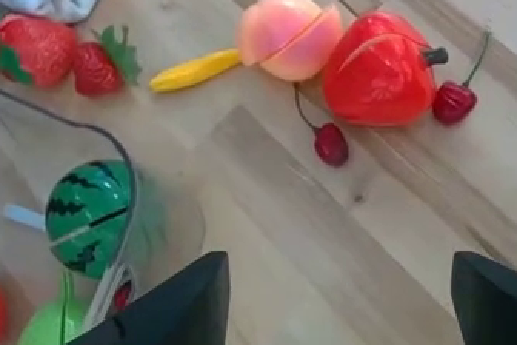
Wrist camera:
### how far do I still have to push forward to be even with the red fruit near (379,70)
156 millimetres

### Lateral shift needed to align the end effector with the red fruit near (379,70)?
25 millimetres right

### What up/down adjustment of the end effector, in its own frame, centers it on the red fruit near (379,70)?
22 millimetres up

